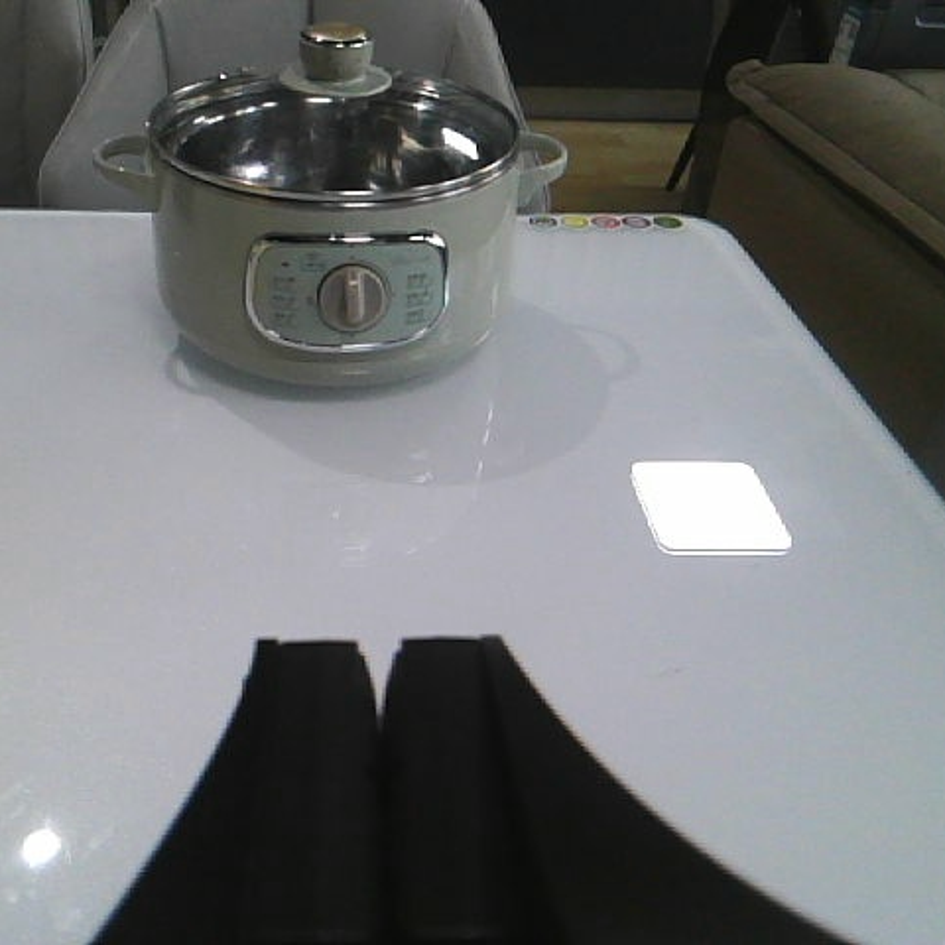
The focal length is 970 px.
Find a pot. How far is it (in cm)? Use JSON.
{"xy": [333, 197], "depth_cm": 53.7}
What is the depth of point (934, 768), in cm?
42.3
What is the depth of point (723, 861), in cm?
38.6
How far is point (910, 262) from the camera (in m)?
1.206
